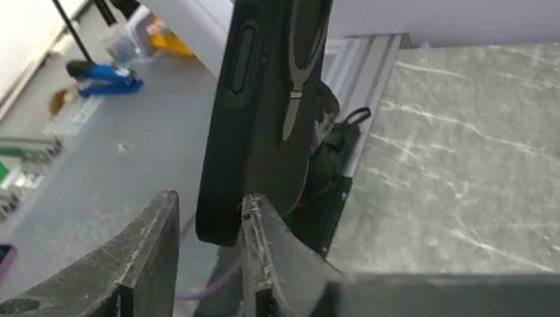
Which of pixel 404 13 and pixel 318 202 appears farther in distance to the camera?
pixel 404 13

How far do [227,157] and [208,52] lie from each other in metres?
0.402

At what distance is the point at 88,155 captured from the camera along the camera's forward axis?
858mm

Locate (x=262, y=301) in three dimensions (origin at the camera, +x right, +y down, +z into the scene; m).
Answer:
(-0.003, 0.019, 0.075)

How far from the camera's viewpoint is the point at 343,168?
0.675m

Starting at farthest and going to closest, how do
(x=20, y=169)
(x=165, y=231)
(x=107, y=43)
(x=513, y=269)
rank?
1. (x=107, y=43)
2. (x=20, y=169)
3. (x=513, y=269)
4. (x=165, y=231)

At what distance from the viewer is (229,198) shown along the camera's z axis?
147 mm

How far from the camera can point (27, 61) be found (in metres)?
2.755

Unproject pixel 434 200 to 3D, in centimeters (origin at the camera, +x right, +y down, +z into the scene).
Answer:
(16.3, 4.5, 60.5)

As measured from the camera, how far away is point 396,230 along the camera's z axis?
0.594 metres

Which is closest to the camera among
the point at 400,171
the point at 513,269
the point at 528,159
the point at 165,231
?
the point at 165,231

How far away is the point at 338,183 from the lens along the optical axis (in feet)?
2.145

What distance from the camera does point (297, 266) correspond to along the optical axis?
9.2 centimetres

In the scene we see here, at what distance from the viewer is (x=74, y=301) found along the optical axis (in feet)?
0.238

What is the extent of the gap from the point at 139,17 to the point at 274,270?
0.952m

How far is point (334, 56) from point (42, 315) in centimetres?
79.8

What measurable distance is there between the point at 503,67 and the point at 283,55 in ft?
2.086

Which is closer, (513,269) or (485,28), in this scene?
(513,269)

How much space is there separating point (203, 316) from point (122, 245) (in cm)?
51.0

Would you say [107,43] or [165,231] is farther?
[107,43]

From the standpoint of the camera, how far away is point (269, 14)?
13.7 centimetres

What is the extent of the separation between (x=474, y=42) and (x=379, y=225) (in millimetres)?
337

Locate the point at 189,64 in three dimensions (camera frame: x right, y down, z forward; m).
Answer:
(-0.160, -0.167, 0.954)
